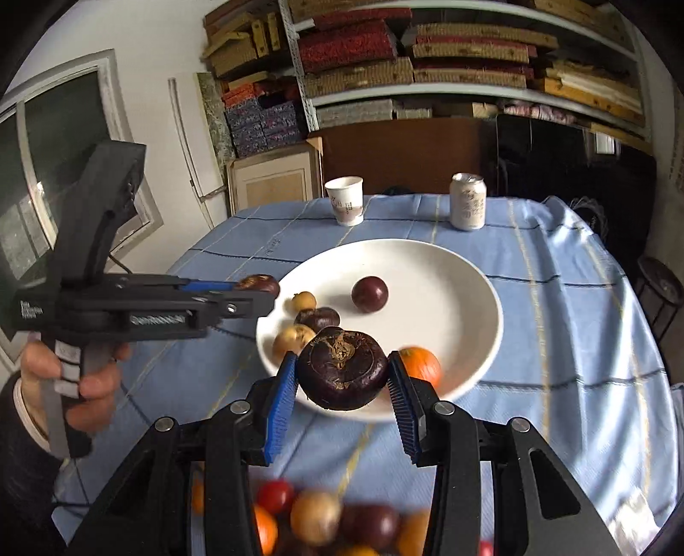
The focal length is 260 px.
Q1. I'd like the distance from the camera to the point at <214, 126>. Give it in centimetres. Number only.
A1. 127.8

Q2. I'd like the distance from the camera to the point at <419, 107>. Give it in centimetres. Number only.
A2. 106.4

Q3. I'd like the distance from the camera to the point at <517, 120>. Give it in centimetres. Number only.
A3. 73.8

